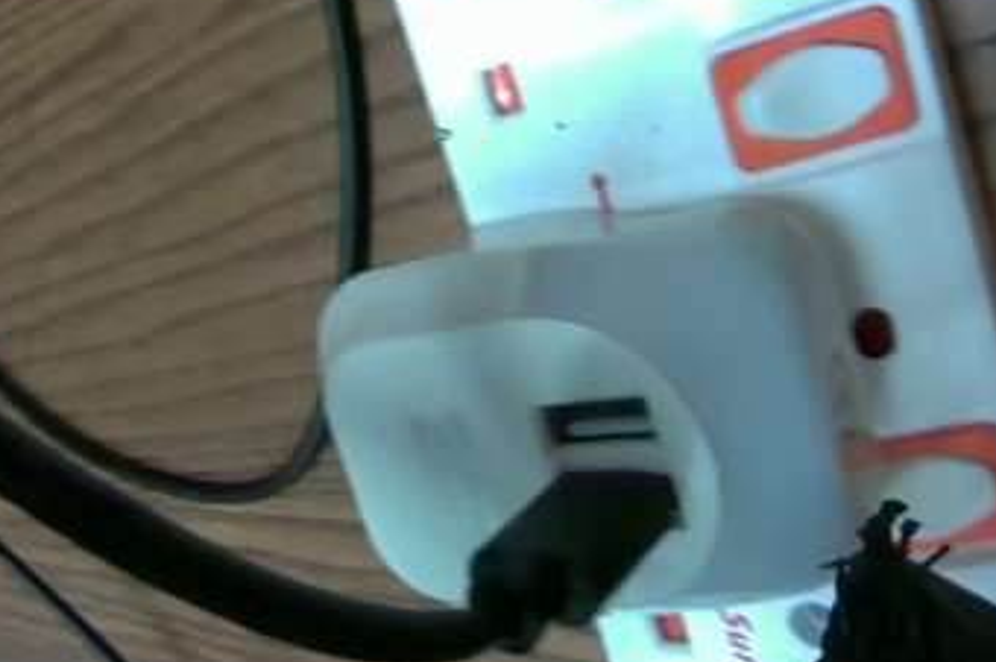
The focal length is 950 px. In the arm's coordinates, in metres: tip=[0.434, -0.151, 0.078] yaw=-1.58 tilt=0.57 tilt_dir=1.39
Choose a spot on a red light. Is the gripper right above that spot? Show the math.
Red light: at (499, 83)
Where the gripper would land: (492, 473)
Error right in the image ≈ -0.017 m
Error up in the image ≈ 0.042 m
Image right, in the arm's axes = (cos(yaw), sin(yaw)) = (cos(-1.58), sin(-1.58)) = (-0.009, -1.000)
Image up, in the arm's axes = (-sin(yaw), cos(yaw)) = (1.000, -0.009)
Move = error right · image right + error up · image up = -0.017 · (-0.009, -1.000) + 0.042 · (1.000, -0.009) = (0.042, 0.017) m
Goal = tip + move = (0.434, -0.151) + (0.042, 0.017) = (0.476, -0.134) m
Distance to move = √(0.042² + 0.017²) = 0.045 m
Lined up (within 0.02 m)? 0.045 ≥ 0.02, so no
